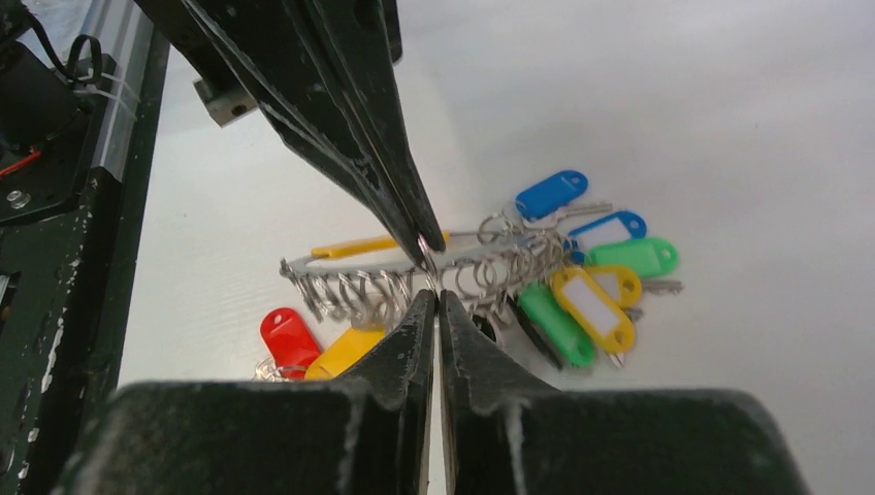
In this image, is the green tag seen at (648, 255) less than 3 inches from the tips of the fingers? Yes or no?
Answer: No.
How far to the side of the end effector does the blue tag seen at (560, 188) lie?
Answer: Right by 2.9 inches.
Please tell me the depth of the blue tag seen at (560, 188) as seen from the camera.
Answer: 10.5 inches.
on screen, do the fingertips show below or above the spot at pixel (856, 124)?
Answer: Below.
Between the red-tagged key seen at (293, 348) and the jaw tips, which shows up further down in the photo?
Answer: The red-tagged key seen at (293, 348).
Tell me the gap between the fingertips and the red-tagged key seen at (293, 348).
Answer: 4.8 inches.
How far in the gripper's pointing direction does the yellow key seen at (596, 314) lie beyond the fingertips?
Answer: 1.1 inches.
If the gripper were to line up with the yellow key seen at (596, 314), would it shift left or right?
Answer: Right.
